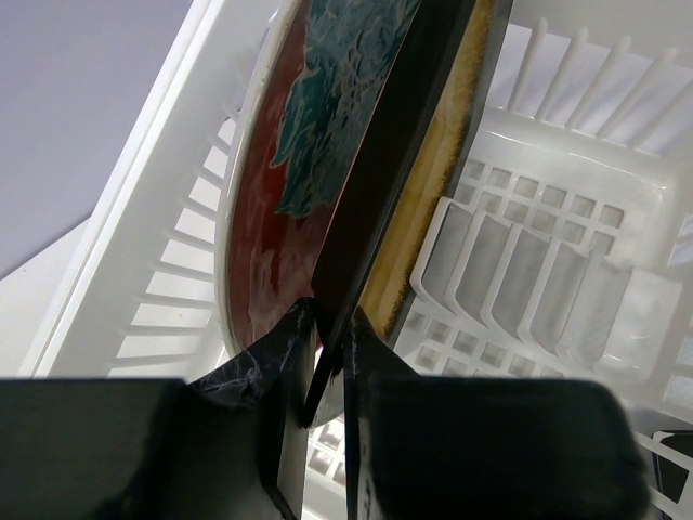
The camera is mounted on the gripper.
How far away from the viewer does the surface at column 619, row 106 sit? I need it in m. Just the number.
0.243

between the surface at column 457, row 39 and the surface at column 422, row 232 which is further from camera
surface at column 422, row 232

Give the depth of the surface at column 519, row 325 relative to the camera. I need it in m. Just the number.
0.283

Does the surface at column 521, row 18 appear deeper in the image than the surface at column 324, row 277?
yes

